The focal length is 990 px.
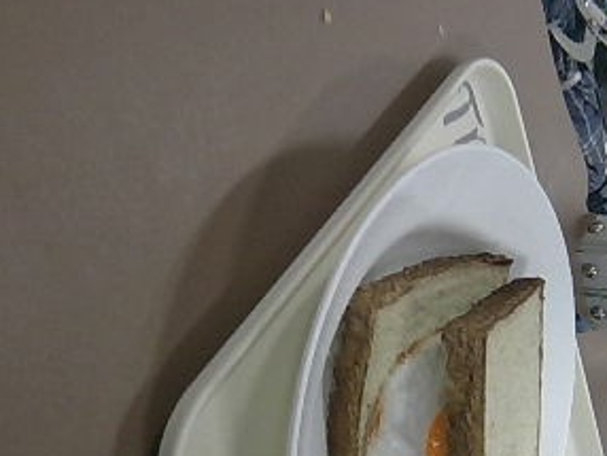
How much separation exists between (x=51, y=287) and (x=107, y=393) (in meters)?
0.039

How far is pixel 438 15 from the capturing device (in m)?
0.444

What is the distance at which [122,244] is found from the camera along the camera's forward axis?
30.9cm

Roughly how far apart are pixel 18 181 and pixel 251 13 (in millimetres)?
114

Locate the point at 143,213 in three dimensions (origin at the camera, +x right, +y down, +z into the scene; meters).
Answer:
(-0.050, -0.004, 0.316)

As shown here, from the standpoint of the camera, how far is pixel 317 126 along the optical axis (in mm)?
382

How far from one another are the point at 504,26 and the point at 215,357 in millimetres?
246

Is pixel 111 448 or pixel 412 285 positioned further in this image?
pixel 412 285

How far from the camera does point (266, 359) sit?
0.348 meters

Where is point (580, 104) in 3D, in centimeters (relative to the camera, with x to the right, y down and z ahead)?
(22.1, -9.8, 78.3)

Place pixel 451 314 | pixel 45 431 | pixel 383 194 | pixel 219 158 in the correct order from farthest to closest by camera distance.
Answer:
pixel 451 314 > pixel 383 194 > pixel 219 158 > pixel 45 431

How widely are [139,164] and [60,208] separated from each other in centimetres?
3.3

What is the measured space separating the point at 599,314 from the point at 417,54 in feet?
0.762

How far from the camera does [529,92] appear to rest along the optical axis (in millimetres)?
511

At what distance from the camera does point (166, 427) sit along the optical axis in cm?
32.1

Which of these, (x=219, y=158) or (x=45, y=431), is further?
(x=219, y=158)

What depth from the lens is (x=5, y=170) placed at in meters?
0.278

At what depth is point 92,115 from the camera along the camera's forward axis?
300 mm

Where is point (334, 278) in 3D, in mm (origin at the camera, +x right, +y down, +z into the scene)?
(11, 19, 361)

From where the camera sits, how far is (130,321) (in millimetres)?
312

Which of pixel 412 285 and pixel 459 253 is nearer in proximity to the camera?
pixel 412 285

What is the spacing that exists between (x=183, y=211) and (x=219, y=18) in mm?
68

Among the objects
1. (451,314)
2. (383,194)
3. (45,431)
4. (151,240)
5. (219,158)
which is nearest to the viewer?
(45,431)
